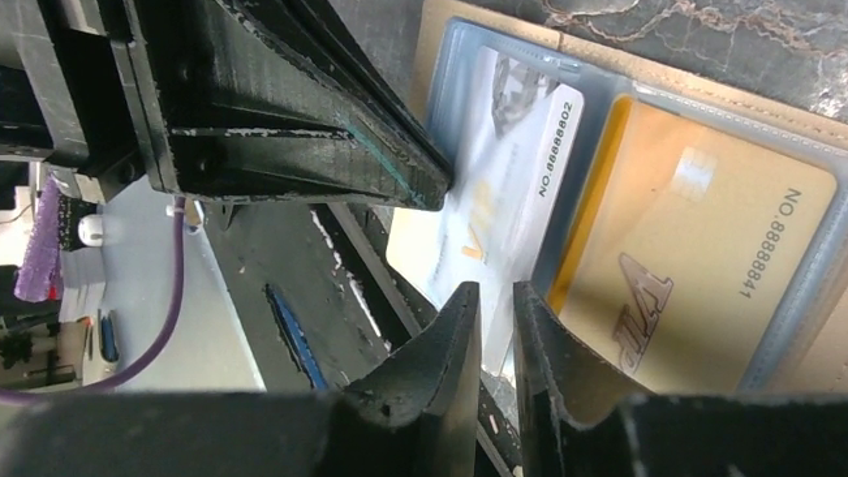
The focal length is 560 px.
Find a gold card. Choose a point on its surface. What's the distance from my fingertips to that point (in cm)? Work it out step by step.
Where the fingertips would meet: pixel (496, 292), depth ≈ 14.9 cm
Gold card: pixel (701, 211), depth ≈ 12.4 cm
Ahead = object depth - fingertip depth = 12.4 - 14.9 = -2.5 cm
Right of the fingertips ≈ 4.5 cm
Down from the fingertips ≈ -2.1 cm
Straight-line distance = sqrt(ahead^2 + right^2 + down^2) = sqrt((-2.5)^2 + 4.5^2 + (-2.1)^2) = 5.6 cm
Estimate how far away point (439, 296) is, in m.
0.20
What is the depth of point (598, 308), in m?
0.15
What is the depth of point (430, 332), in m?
0.10
